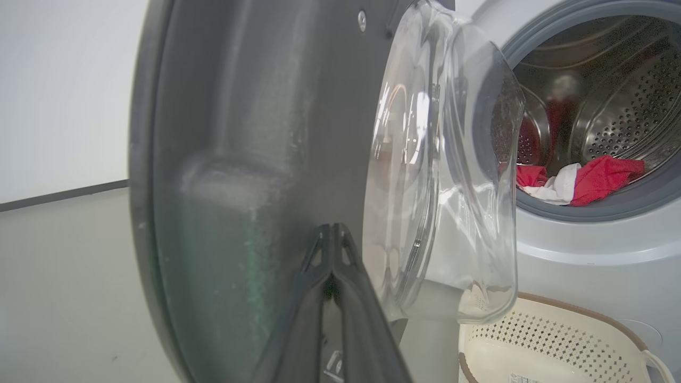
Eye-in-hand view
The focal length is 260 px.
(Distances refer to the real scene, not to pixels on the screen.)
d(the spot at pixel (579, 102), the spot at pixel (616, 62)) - 10.4 cm
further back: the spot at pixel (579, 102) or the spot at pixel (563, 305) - The spot at pixel (579, 102)
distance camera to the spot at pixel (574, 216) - 43.8 cm
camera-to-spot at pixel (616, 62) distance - 53.6 cm
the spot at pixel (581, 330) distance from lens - 47.9 cm
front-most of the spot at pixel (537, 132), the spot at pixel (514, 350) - The spot at pixel (514, 350)
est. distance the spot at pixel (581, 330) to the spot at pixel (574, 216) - 23.3 cm
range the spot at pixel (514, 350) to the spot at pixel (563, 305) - 15.1 cm
